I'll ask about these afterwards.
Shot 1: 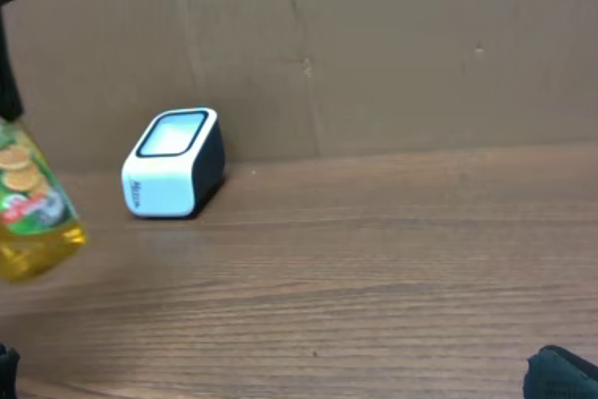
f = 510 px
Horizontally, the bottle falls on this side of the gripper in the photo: left
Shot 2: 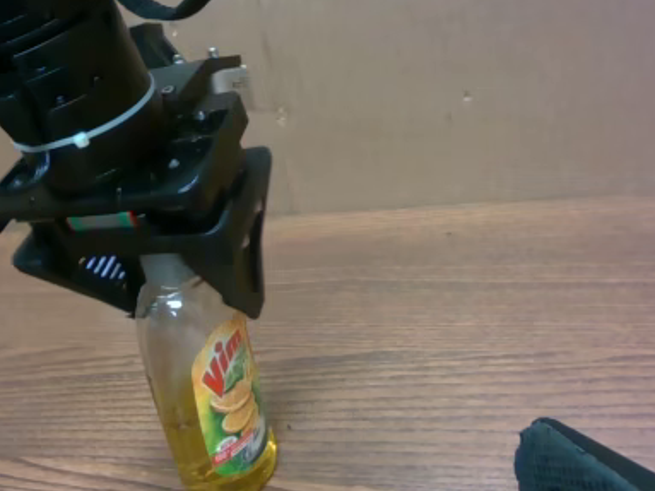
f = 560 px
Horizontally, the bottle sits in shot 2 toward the left.
